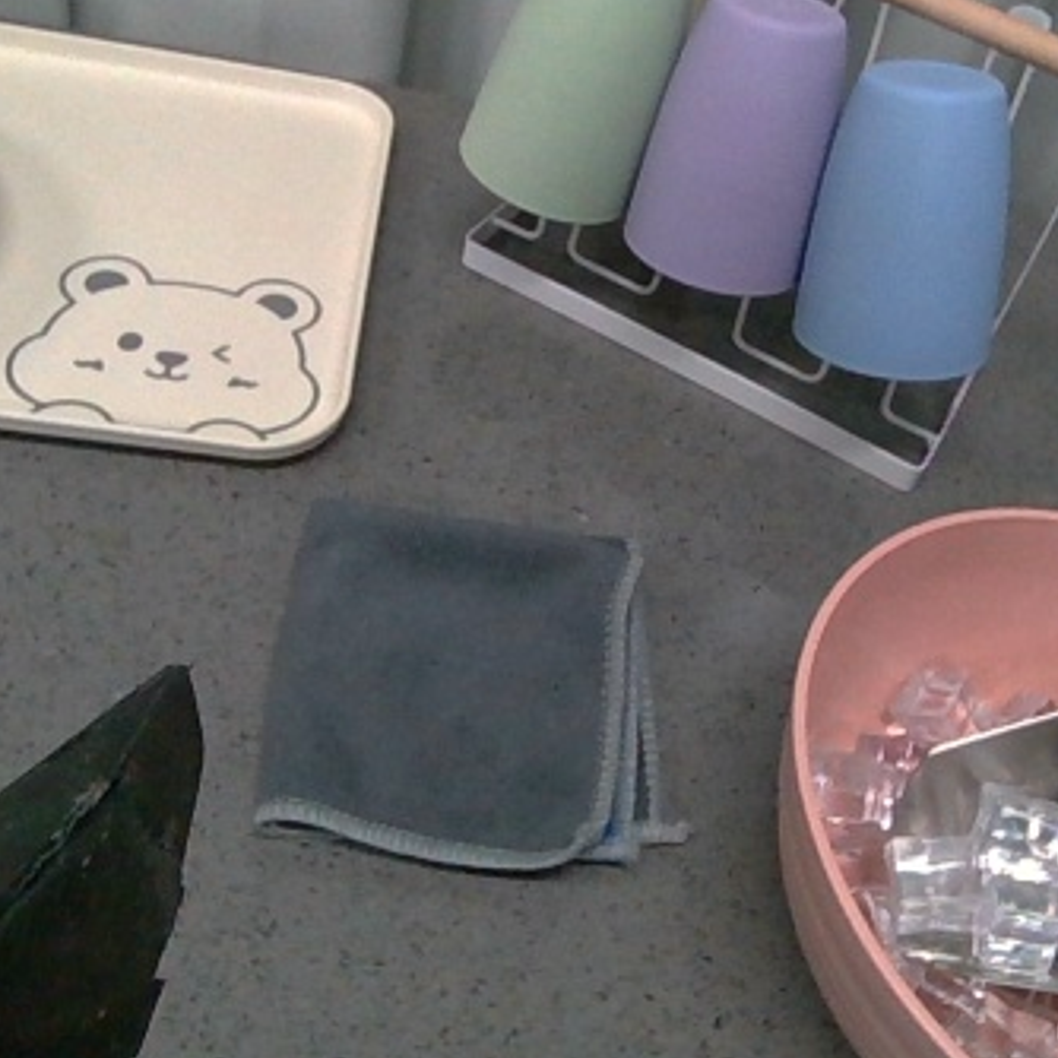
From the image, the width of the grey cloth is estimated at 123 mm.
